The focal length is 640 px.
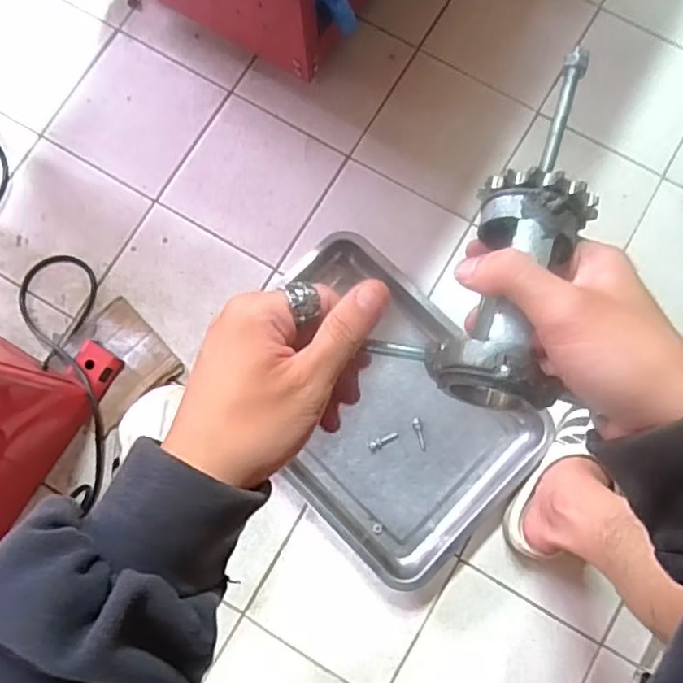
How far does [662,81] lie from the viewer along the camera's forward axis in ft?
3.204

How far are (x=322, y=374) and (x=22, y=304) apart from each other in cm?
77.0

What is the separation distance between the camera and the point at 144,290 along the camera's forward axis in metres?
0.913

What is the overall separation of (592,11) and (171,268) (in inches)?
30.79

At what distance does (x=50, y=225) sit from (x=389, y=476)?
0.610m

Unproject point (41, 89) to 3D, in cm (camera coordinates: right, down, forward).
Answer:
(-46.9, -39.3, 100.0)

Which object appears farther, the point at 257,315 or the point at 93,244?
the point at 93,244

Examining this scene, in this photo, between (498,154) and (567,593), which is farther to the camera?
(498,154)

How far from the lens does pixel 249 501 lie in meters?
0.274

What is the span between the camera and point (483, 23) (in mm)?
1010

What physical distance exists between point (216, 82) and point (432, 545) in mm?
752

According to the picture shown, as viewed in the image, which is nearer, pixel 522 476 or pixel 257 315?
pixel 257 315

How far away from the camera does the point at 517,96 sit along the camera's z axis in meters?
0.990

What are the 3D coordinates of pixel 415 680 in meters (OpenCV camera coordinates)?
(0.093, 0.427, 0.806)

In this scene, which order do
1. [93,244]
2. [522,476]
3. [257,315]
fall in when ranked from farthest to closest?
[93,244] → [522,476] → [257,315]

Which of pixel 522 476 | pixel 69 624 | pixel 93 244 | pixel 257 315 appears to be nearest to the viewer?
pixel 69 624

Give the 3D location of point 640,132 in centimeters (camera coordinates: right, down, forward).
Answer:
(45.3, -31.8, 97.2)

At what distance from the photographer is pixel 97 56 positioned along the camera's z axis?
1.022m

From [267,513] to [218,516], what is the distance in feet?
1.965

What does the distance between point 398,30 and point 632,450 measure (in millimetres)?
912

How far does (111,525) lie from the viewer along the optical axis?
0.260 m

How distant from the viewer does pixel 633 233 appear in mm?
941

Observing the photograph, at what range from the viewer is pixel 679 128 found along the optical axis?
973mm
